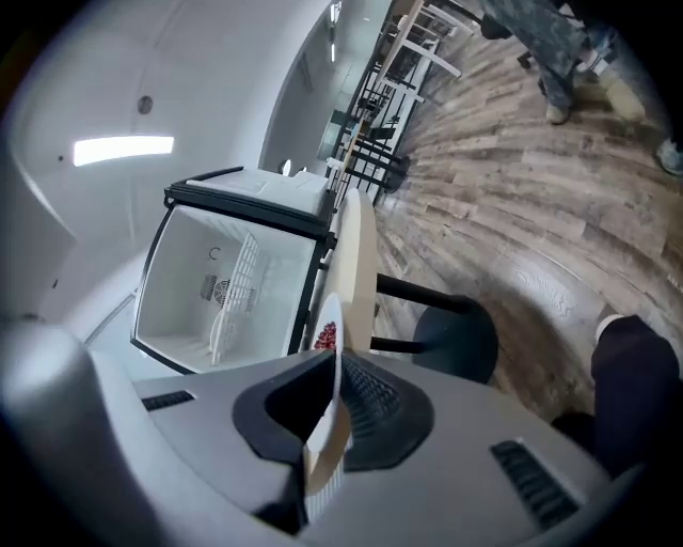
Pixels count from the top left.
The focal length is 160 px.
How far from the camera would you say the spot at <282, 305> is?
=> 53.4 centimetres
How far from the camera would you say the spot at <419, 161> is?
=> 145.5 centimetres
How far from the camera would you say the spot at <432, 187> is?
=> 118.4 centimetres
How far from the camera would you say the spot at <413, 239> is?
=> 133.8 centimetres
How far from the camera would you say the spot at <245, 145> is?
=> 206.7 centimetres
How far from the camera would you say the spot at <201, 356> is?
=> 32.0 centimetres
